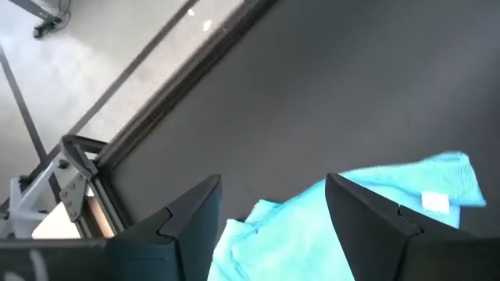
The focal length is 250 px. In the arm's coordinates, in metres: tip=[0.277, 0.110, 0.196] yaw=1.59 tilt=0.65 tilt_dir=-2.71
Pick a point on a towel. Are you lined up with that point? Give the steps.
Towel: pixel (303, 234)
Spot straight below the gripper: (311, 198)
Error right in the picture ≈ -0.011 m
Error up in the picture ≈ -0.039 m
Picture right, in the arm's axes = (cos(yaw), sin(yaw)) = (cos(1.59), sin(1.59)) = (-0.019, 1.000)
Picture up, in the arm's axes = (-sin(yaw), cos(yaw)) = (-1.000, -0.019)
Move = error right * picture right + error up * picture up = -0.011 * (-0.019, 1.000) + (-0.039) * (-1.000, -0.019) = (0.039, -0.010) m
Target = tip + move = (0.277, 0.110) + (0.039, -0.010) = (0.316, 0.100) m
Length of the move = sqrt(0.039^2 + (-0.010)^2) = 0.040 m
Lined up (within 0.02 m)? 0.040 >= 0.02, so no
